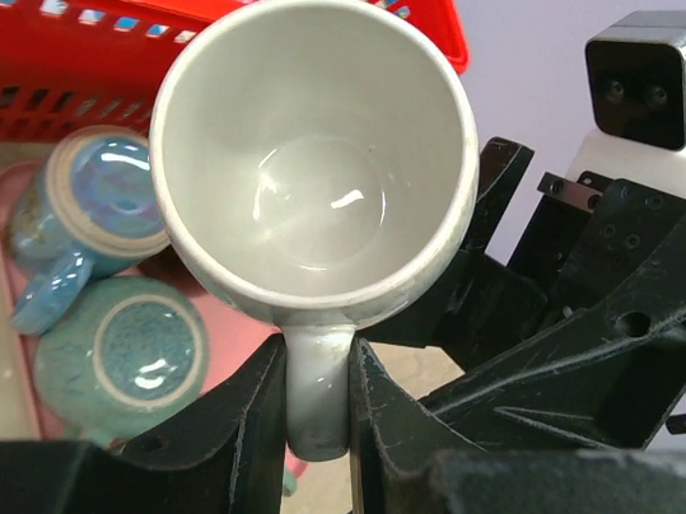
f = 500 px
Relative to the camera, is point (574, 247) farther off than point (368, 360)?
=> Yes.
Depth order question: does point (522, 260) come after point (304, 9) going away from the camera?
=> Yes.
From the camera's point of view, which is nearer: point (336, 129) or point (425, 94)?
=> Point (425, 94).
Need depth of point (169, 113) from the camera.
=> 13 centimeters.
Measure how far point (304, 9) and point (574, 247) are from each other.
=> 13 centimeters.
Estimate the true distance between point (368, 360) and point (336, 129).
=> 8 centimeters.
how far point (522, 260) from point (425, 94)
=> 11 centimeters.
